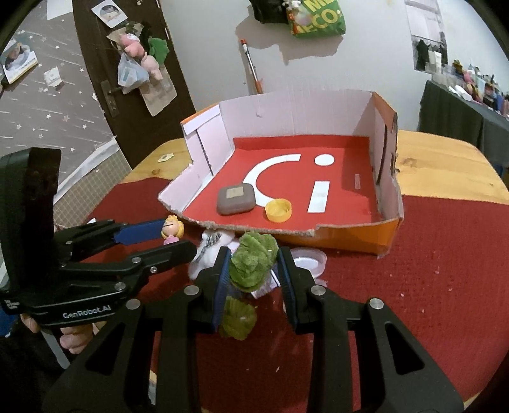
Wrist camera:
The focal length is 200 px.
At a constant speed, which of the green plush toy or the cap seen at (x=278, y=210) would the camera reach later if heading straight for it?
The cap.
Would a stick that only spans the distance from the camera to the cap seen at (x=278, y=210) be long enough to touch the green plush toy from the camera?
Yes.
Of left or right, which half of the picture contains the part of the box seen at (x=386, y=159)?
Right.
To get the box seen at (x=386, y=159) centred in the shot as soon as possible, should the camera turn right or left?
Right.
